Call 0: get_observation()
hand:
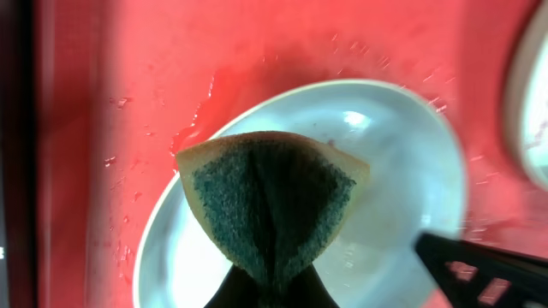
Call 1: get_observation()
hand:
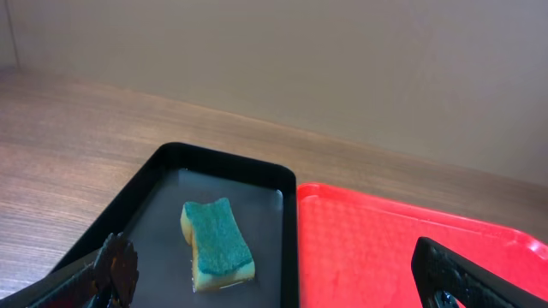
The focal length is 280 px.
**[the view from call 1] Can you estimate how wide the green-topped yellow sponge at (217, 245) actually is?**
~4.9 cm.

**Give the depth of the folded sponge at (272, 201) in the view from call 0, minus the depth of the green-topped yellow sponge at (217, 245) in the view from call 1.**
-19.1 cm.

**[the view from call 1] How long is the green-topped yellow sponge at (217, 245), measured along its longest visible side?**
~9.2 cm.

